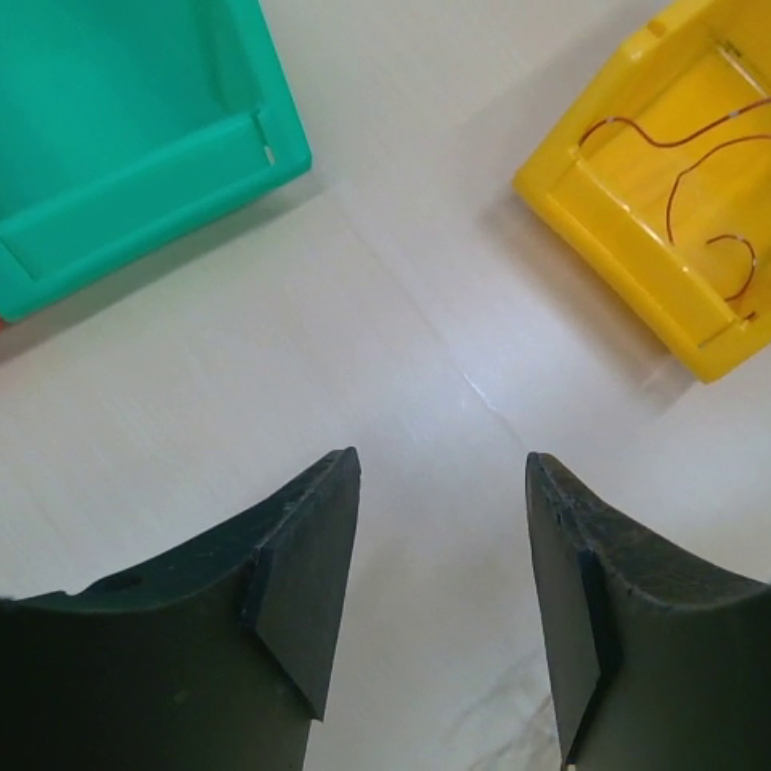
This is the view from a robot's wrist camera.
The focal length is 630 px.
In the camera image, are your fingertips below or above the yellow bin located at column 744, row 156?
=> In the camera image, the fingertips are below the yellow bin located at column 744, row 156.
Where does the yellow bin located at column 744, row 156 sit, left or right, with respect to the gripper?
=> It's right for the yellow bin located at column 744, row 156.
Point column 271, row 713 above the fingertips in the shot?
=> No.
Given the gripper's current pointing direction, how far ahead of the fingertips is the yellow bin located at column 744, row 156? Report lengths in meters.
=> Approx. 0.217 m.
